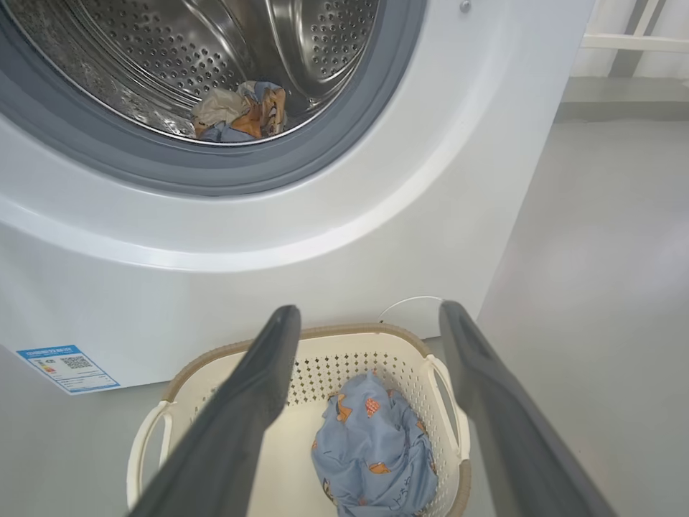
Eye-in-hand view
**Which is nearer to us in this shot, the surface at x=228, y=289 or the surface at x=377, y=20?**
the surface at x=377, y=20

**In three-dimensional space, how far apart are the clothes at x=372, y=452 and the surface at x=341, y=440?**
~4.8 cm

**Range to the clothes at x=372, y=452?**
~36.3 cm

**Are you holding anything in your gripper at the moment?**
No, my gripper is open and isn't holding anything.

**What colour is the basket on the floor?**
The basket is cream with a brownish rim.

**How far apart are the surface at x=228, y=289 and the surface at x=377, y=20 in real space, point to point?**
~28.4 cm

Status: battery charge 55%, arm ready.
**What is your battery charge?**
My battery charge is 55%.

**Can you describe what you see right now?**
I see the open drum of a front-loading washing machine with some crumpled fabric inside, and below it a basket on the floor holding another piece of patterned fabric, with my two gripper fingers in front.

